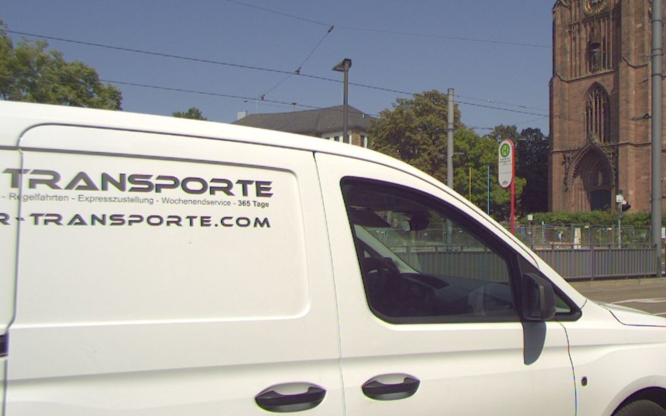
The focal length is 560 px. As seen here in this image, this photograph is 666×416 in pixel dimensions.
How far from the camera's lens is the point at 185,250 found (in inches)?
66.5

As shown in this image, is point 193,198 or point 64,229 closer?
point 64,229

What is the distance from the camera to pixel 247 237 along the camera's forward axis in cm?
179

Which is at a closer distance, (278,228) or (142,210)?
(142,210)

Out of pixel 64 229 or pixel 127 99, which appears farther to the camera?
pixel 127 99

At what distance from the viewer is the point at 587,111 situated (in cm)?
7011

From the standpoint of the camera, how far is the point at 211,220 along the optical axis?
177cm

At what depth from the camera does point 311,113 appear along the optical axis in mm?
2040

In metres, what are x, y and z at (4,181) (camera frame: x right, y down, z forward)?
(-0.85, -0.06, 1.58)

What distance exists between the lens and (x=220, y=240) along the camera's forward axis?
5.72 feet

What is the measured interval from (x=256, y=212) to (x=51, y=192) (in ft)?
1.86

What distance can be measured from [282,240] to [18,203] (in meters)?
0.73

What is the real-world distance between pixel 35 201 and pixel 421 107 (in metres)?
71.5

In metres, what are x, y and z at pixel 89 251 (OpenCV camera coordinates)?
(-0.70, 0.12, 1.70)

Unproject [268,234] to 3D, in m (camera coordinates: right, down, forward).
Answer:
(-0.20, 0.08, 1.83)

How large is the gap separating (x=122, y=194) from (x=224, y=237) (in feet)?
1.02

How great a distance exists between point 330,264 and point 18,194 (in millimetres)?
1759

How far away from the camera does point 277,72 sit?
2049mm

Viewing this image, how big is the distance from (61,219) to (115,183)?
0.60 ft

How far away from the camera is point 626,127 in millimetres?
63345

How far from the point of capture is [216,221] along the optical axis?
1764 mm
